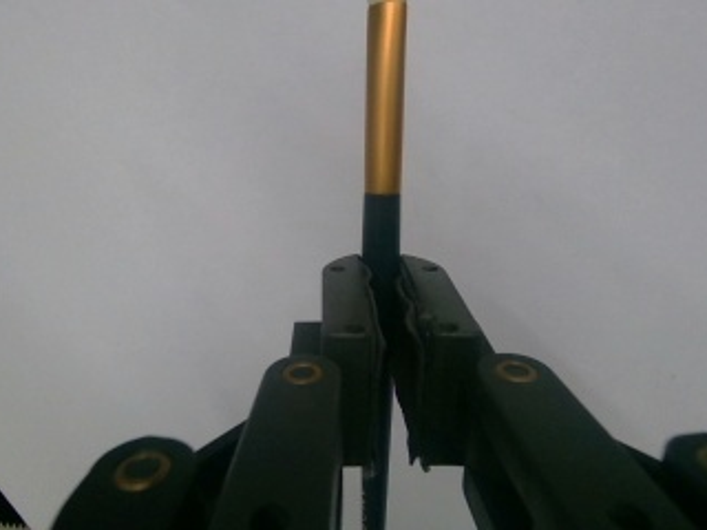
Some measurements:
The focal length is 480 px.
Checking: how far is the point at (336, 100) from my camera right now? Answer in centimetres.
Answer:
21.4 centimetres.
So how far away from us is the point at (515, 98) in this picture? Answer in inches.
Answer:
8.5 inches.
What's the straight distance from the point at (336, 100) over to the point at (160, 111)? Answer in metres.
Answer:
0.079 metres.
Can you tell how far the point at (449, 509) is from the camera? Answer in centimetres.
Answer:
17.4 centimetres.
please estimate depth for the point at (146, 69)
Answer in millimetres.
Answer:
217 millimetres.
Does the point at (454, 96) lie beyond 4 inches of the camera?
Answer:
Yes.
